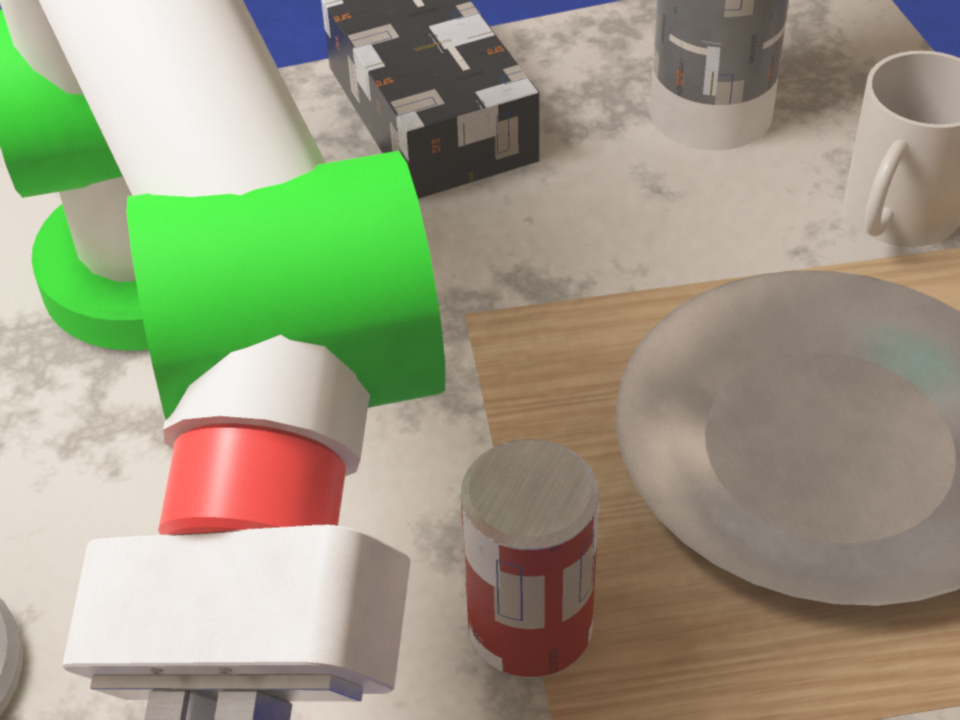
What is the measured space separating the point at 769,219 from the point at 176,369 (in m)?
0.539

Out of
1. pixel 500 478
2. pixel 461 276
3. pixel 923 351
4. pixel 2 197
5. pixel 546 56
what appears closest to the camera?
pixel 500 478

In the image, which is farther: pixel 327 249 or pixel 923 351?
pixel 923 351

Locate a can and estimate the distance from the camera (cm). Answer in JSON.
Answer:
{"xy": [530, 556], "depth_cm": 72.7}

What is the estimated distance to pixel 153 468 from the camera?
0.914 m

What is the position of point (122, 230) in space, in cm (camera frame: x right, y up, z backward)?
(-21.5, 7.8, -93.9)

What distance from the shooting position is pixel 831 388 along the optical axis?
3.069 feet

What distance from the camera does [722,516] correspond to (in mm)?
867

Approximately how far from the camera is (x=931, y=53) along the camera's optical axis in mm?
1000

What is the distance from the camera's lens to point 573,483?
74.3 centimetres

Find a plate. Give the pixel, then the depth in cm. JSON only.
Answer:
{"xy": [804, 434], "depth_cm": 91.2}

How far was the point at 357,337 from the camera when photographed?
0.627m

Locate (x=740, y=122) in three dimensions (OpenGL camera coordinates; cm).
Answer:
(18.0, 16.4, -107.9)

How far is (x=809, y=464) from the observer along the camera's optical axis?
0.897 meters

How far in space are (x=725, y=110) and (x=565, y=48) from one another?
0.165 meters

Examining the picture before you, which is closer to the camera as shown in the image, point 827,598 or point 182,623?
point 182,623

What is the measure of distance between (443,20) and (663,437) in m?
0.372

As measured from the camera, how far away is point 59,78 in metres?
0.851

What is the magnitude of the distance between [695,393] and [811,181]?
0.222 metres
